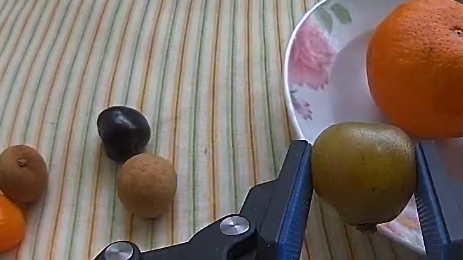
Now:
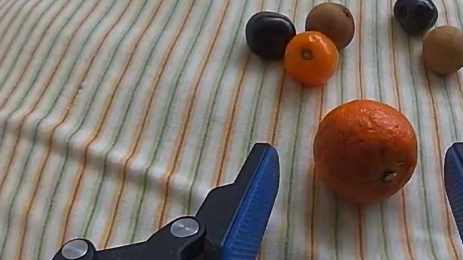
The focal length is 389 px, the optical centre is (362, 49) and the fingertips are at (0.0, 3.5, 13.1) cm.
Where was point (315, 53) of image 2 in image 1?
out of view
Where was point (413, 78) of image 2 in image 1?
[113, 226]
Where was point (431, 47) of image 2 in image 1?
[120, 192]
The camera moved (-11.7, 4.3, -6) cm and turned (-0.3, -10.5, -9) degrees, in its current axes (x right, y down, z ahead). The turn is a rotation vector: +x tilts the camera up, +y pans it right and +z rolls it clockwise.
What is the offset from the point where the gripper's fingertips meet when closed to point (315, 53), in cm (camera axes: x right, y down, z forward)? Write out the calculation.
In image 1: out of view, so can't triangulate
Depth by eye ≈ 16.7 cm
Right of the camera = (x - centre x) · depth / focal length = (315 - 362) · 16.7 / 389 = -2.0 cm
Down from the camera = (y - centre y) · depth / focal length = (53 - 49) · 16.7 / 389 = 0.2 cm
Offset = (right, down, depth) - fingertips = (-2.0, 0.2, 16.7) - (0.0, 3.5, 13.1) = (-2.0, -3.3, 3.6) cm
Between the fingers? no
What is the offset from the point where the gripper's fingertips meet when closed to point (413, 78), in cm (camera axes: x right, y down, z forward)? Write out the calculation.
In image 1: (113, 226)
Lens distortion: too large to triangulate
Depth by eye ≈ 20.4 cm
Right of the camera = (x - centre x) · depth / focal length = (413 - 362) · 20.4 / 389 = 2.7 cm
Down from the camera = (y - centre y) · depth / focal length = (78 - 49) · 20.4 / 389 = 1.5 cm
Offset = (right, down, depth) - fingertips = (2.7, 1.5, 20.4) - (0.0, 3.5, 13.1) = (2.7, -2.0, 7.3) cm
Between the fingers? no
